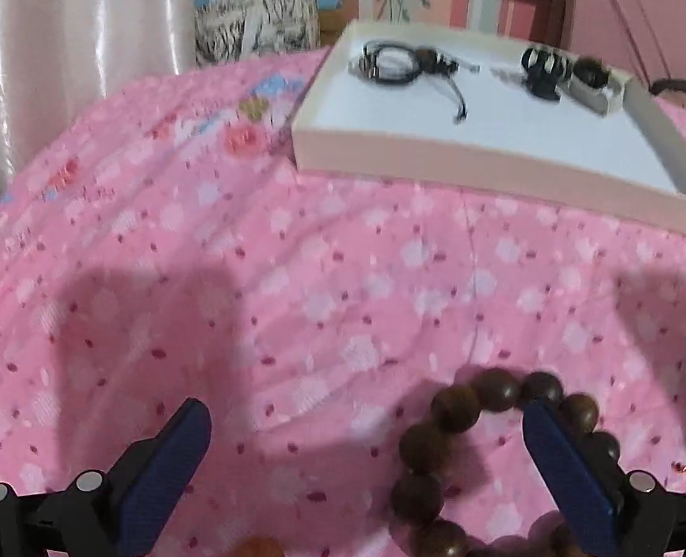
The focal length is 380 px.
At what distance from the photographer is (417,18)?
0.824 meters

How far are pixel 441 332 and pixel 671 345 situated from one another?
135 millimetres

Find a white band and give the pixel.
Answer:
(592, 83)

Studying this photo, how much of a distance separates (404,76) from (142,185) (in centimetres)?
22.9

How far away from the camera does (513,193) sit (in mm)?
215

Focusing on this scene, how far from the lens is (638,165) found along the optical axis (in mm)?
245

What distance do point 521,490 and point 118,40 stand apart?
0.568 metres

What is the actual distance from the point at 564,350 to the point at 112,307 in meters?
0.221

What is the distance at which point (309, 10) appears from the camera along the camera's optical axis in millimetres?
530

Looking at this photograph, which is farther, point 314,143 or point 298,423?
point 314,143

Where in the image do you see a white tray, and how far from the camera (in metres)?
(495, 164), 0.201 metres

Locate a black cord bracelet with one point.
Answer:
(396, 62)

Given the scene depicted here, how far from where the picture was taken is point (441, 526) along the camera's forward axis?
10.7 cm

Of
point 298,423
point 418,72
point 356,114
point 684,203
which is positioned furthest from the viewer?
point 418,72

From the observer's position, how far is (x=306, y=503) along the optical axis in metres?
0.124

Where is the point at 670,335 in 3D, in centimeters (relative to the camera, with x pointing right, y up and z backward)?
(17.9, -3.0, -15.3)

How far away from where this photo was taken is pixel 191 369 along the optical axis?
14.9cm

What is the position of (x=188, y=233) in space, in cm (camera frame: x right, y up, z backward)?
(-8.6, 2.5, -20.0)

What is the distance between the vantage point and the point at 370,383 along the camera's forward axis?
0.499 feet

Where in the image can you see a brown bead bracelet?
(495, 483)

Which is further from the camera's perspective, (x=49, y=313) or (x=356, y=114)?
(x=356, y=114)
